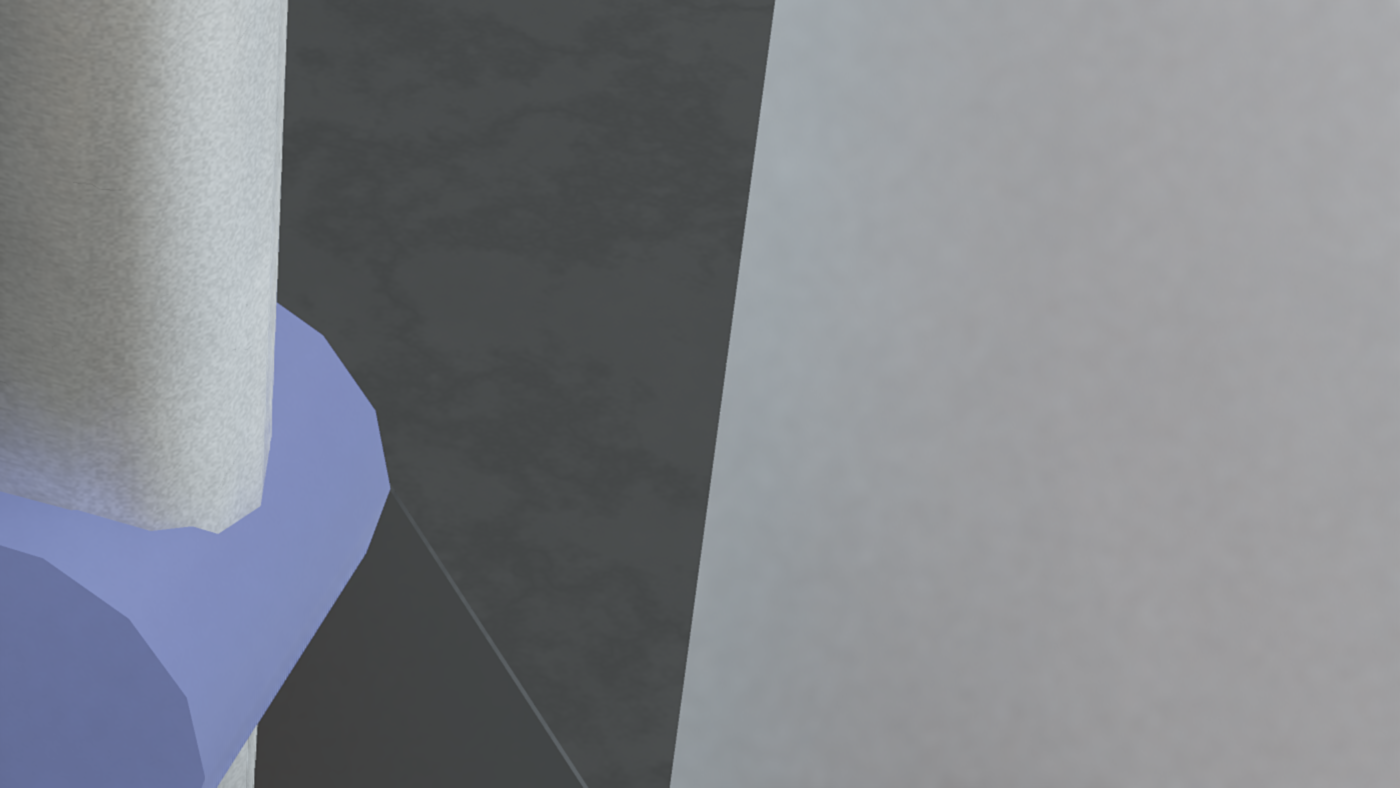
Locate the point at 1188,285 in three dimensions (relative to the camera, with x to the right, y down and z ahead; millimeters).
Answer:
(103, -23, 1038)

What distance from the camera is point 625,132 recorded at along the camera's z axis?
273.3cm

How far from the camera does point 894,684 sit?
1.21m

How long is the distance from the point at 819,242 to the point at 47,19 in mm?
548

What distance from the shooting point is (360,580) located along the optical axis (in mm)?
1022

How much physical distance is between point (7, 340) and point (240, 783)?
10.4 centimetres

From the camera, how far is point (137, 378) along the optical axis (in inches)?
27.54

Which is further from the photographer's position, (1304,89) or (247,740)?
(1304,89)

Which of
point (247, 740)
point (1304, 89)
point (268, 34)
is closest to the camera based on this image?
point (268, 34)

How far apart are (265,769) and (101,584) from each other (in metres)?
0.27

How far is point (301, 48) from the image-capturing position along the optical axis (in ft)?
9.07

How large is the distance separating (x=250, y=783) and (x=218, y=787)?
0.061 ft

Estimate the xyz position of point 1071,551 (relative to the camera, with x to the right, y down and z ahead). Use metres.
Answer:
(0.084, 0.036, 1.111)

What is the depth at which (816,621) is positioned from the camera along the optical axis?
4.082 feet

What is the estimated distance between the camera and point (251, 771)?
780mm

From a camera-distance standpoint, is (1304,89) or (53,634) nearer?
(53,634)

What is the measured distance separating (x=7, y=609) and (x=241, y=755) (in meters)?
0.07

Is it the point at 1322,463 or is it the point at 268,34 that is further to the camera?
the point at 1322,463

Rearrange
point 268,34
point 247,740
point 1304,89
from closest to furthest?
point 268,34
point 247,740
point 1304,89

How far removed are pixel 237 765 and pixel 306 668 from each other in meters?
0.23

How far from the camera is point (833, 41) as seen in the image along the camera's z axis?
3.825 ft

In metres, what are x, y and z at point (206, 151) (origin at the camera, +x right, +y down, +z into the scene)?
(-0.069, -0.034, 0.681)

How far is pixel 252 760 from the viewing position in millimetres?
779
